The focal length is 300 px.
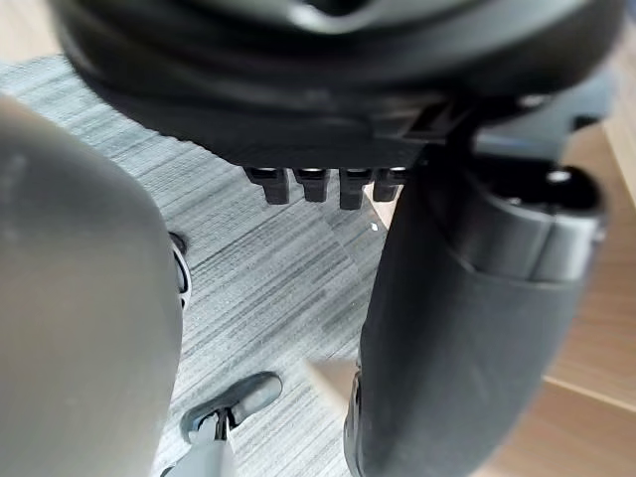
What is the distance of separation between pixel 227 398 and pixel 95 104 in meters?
0.575

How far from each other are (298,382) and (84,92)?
0.667m

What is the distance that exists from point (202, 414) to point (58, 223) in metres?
0.540

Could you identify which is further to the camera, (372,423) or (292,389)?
(292,389)

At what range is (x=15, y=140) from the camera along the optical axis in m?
0.126

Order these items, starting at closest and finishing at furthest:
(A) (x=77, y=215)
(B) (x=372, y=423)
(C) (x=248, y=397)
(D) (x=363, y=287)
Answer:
1. (B) (x=372, y=423)
2. (A) (x=77, y=215)
3. (C) (x=248, y=397)
4. (D) (x=363, y=287)

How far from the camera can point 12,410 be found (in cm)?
8.4

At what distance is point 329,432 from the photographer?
655mm

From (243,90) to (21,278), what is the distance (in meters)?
0.105

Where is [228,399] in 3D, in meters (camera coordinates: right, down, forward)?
(-0.193, 0.274, 0.557)

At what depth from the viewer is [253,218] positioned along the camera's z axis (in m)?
0.606

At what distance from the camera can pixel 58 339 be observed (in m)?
0.103

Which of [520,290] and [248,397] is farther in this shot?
[248,397]

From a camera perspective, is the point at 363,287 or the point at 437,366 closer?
the point at 437,366

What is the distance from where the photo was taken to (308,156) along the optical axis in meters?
0.077

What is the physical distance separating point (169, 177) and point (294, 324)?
1.231 ft

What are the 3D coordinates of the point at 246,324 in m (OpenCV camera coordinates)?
(-0.169, 0.143, 0.598)

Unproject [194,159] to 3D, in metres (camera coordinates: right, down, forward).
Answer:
(-0.261, -0.179, 0.568)

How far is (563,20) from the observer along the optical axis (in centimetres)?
3.6

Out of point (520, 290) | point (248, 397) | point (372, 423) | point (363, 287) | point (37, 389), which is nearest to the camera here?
point (520, 290)

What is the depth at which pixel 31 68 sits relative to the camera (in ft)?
1.589

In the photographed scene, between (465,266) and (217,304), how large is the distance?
0.594 metres

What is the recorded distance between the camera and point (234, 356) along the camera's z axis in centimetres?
58.8
